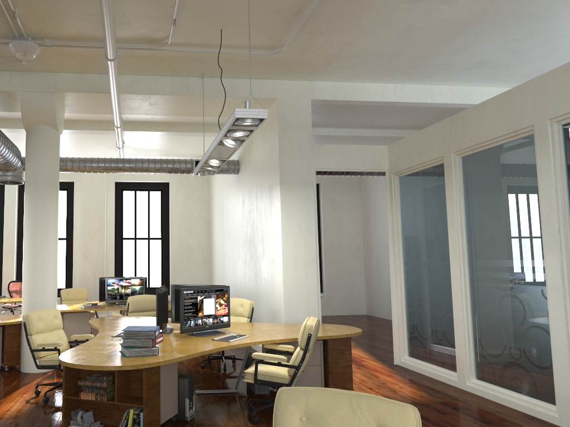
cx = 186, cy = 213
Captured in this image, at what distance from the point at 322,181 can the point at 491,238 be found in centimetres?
935

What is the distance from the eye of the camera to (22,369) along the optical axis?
23.9 feet

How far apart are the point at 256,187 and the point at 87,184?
6409 millimetres

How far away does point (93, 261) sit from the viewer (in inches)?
541

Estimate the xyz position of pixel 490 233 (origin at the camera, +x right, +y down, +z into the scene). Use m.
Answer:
(3.52, 0.24, 5.72)

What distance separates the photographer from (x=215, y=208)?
1340 cm

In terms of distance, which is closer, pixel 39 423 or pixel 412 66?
pixel 39 423

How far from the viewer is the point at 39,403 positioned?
562 cm

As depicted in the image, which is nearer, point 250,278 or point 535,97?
point 535,97

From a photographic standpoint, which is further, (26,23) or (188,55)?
(188,55)

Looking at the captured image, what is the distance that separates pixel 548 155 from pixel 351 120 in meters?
5.42

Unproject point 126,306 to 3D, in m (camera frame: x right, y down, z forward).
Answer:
(-1.16, 1.80, 9.50)

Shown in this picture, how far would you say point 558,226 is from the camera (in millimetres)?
4733

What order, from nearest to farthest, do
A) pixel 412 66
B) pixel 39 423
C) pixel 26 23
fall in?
pixel 39 423, pixel 26 23, pixel 412 66

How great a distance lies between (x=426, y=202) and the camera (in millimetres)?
6949

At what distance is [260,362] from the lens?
15.8 feet

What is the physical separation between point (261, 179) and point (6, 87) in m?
4.40

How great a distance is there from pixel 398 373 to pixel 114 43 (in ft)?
19.1

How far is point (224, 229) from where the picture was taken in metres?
12.1

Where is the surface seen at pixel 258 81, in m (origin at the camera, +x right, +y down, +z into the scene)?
(1.13, -2.07, 7.73)

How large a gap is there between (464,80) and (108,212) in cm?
938

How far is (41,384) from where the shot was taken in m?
5.95

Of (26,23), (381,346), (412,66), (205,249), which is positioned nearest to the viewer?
(26,23)
